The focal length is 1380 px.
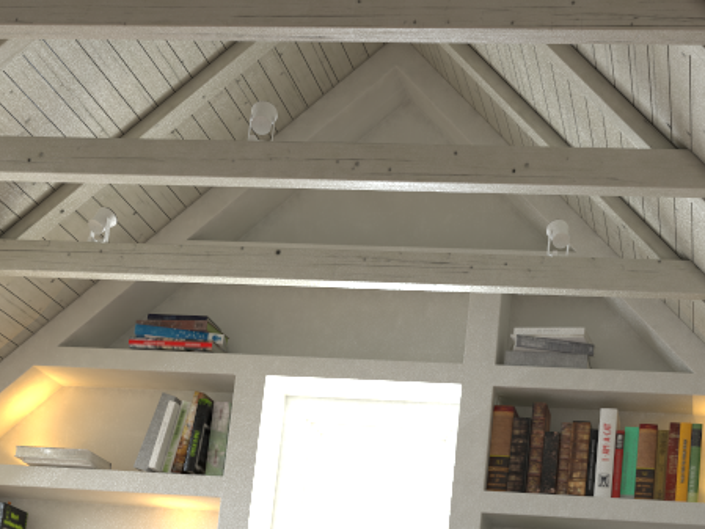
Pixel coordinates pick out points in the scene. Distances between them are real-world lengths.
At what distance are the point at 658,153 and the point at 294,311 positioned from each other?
5.92ft

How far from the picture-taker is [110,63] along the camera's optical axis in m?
3.88

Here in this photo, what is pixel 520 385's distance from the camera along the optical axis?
4058 millimetres

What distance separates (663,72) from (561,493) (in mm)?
1528

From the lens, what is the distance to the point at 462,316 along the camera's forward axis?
4.40m

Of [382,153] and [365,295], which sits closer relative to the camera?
[382,153]

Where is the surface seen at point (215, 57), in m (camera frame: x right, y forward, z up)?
(-0.37, 4.12, 0.55)

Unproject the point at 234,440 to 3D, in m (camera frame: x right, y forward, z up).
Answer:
(-0.36, 4.21, -0.52)

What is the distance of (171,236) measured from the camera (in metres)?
4.51

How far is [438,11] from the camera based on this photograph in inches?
99.6

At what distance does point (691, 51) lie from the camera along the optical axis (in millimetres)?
2500

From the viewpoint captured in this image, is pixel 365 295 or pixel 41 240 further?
pixel 365 295

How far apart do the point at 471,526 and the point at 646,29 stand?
189cm

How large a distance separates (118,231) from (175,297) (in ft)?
1.17

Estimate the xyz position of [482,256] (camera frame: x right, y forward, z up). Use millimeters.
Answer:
(337, 3654, 22)

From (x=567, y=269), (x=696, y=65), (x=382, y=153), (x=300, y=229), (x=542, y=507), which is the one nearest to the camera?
(x=696, y=65)

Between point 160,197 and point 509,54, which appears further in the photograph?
point 160,197

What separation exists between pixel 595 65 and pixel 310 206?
66.1 inches

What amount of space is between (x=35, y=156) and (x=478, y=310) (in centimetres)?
140

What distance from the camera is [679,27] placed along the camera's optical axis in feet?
7.91

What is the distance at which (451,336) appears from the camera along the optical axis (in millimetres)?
4382

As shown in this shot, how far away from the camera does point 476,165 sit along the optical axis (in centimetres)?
308

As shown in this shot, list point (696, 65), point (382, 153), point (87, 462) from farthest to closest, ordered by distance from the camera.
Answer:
1. point (87, 462)
2. point (382, 153)
3. point (696, 65)
